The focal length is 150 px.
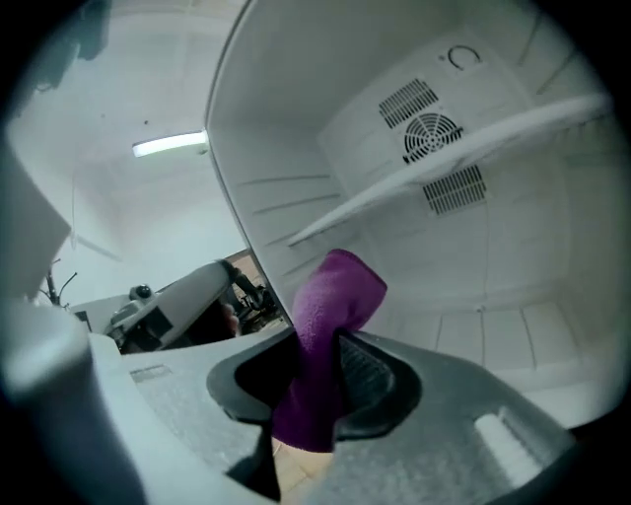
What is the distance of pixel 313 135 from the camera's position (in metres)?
0.26

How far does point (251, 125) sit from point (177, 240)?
128.32 inches

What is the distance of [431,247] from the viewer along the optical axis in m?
0.21

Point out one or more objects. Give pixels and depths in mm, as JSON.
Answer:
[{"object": "purple cloth", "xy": [331, 316], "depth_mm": 99}]

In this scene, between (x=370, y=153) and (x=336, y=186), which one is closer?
(x=370, y=153)

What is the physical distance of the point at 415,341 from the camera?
184mm

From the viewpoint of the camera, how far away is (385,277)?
289 mm

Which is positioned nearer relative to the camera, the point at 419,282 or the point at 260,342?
the point at 260,342

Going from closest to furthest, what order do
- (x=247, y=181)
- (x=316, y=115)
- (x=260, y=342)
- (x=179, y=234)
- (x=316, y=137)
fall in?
(x=260, y=342) → (x=247, y=181) → (x=316, y=115) → (x=316, y=137) → (x=179, y=234)

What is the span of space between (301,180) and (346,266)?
170 mm

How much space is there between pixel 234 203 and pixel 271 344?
15.5 centimetres

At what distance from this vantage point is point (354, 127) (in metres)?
0.22

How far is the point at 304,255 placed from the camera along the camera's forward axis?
0.633ft

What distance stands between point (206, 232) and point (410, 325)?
340.1cm

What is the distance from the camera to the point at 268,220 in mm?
175

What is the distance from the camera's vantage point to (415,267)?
0.24 meters

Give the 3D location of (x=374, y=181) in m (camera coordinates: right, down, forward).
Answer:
(0.103, -0.123, 0.243)

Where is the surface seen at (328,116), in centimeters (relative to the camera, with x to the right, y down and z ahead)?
(2.3, -25.2, 22.3)
